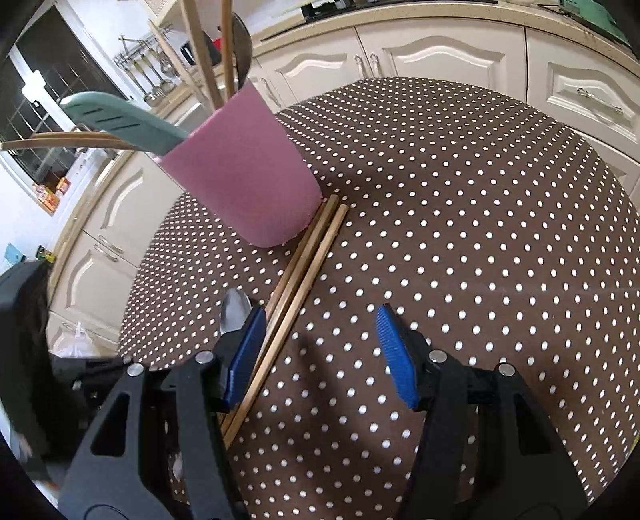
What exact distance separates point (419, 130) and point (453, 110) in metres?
0.053

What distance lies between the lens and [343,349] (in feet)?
0.422

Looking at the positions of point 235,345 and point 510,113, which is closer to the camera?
point 235,345

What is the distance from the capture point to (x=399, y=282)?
0.137m

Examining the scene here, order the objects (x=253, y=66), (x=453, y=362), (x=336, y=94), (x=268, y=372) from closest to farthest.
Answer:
(x=453, y=362) → (x=268, y=372) → (x=336, y=94) → (x=253, y=66)

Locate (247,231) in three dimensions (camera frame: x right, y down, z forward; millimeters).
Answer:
(-54, -11, 174)

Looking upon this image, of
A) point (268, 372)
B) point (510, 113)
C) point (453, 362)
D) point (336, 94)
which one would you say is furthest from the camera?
point (336, 94)

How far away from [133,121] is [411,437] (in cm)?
19.5

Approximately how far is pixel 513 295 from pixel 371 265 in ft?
0.292

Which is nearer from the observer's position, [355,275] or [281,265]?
[355,275]

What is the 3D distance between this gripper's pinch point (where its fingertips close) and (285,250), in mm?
71

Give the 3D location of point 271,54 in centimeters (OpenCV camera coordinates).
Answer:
(-16.2, -62.1, 60.4)

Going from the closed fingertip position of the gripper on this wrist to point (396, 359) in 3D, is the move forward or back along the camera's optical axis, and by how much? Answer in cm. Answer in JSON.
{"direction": "back", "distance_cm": 4.3}

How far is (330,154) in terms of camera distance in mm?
225

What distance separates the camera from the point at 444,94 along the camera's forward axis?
21.5 cm

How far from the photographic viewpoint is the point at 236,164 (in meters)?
0.124

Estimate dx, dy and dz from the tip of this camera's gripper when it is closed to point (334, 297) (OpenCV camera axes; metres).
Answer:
(0.007, -0.006, 0.019)

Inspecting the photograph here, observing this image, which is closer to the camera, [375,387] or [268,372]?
[375,387]

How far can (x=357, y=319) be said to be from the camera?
0.444ft

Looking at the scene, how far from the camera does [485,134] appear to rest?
0.165 m

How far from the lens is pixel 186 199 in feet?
1.028

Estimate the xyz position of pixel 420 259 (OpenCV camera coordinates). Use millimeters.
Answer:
(59, 7, 139)

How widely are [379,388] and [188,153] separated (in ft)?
0.508

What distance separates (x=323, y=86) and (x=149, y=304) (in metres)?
0.737

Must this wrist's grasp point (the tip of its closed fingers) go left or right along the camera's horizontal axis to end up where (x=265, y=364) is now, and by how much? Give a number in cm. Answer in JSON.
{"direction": "left", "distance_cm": 3.6}

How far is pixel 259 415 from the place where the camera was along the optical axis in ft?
0.409

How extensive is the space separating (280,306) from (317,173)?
125 mm
